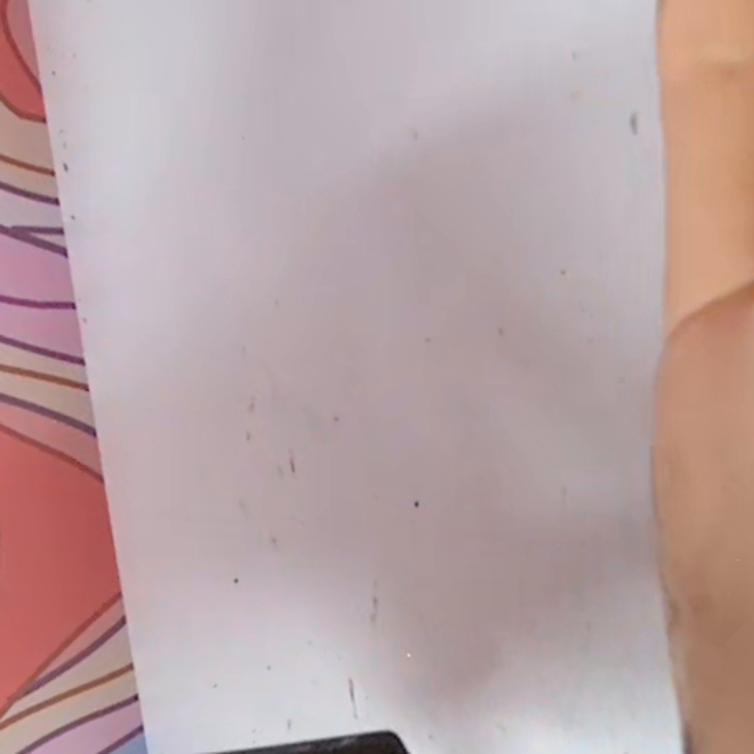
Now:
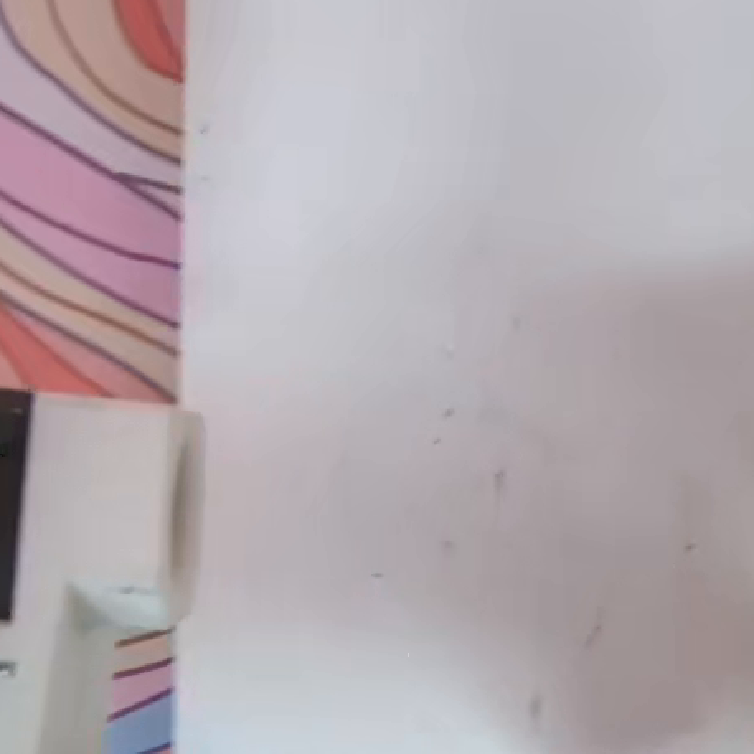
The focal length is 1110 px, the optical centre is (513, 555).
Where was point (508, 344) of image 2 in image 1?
[277, 323]
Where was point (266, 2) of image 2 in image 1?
[79, 28]
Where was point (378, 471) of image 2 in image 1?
[224, 473]
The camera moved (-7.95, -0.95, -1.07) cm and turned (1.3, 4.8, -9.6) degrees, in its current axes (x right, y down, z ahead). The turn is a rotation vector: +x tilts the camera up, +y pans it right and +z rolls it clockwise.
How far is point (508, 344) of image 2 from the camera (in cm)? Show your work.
Match in image 1: (277, 323)
Lens distortion: small, but non-square pixels can throw off triangulation
Depth ≈ 31.5 cm
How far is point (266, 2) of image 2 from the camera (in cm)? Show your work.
Match in image 1: (79, 28)
Lens distortion: small, but non-square pixels can throw off triangulation
Depth ≈ 46.2 cm
